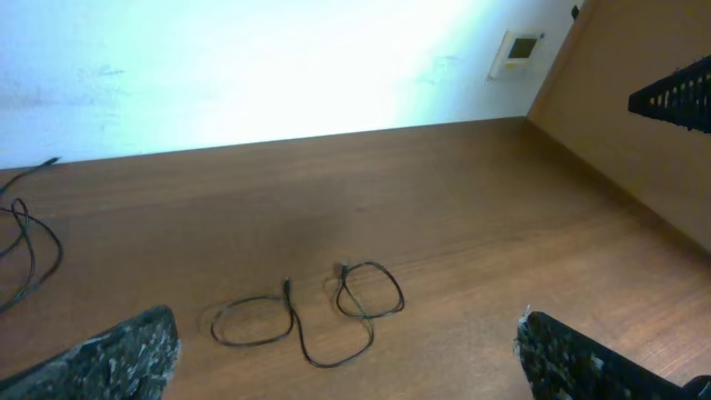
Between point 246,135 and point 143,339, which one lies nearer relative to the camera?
point 143,339

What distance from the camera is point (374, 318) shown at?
538 mm

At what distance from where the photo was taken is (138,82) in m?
0.632

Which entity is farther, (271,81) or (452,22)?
(452,22)

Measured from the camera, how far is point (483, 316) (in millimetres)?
573

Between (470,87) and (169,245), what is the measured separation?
0.818m

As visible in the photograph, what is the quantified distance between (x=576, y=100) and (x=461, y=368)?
85.8 centimetres

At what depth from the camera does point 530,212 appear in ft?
2.585

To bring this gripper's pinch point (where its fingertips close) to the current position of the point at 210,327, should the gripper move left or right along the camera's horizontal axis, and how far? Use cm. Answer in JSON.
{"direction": "left", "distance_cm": 19.6}

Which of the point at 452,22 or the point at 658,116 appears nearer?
the point at 658,116

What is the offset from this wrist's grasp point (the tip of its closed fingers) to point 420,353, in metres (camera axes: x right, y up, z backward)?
(0.092, -0.183, -0.414)

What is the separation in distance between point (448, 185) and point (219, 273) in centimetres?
51.4

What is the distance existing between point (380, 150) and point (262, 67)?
0.323 m

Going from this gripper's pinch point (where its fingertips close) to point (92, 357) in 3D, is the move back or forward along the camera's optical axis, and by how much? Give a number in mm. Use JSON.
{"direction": "back", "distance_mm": 30}

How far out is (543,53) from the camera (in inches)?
39.29

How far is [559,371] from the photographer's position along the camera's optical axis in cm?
8.1

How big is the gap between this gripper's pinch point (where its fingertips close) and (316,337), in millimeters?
438

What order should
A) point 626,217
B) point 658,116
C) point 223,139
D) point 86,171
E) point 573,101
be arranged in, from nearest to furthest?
point 658,116 → point 86,171 → point 223,139 → point 626,217 → point 573,101

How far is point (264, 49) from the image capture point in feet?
2.244

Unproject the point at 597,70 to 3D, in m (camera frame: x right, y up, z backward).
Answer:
(0.633, 0.342, -0.938)

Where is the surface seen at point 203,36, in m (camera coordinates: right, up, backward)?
(-0.266, 0.287, -0.626)

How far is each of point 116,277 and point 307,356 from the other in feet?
0.981

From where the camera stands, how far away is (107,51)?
58.3 cm

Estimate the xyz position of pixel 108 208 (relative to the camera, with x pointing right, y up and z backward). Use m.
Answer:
(-0.418, -0.013, -0.604)

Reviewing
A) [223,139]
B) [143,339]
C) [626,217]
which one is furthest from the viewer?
[626,217]

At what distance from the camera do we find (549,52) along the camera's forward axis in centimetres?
100.3

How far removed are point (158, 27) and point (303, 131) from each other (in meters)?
0.352
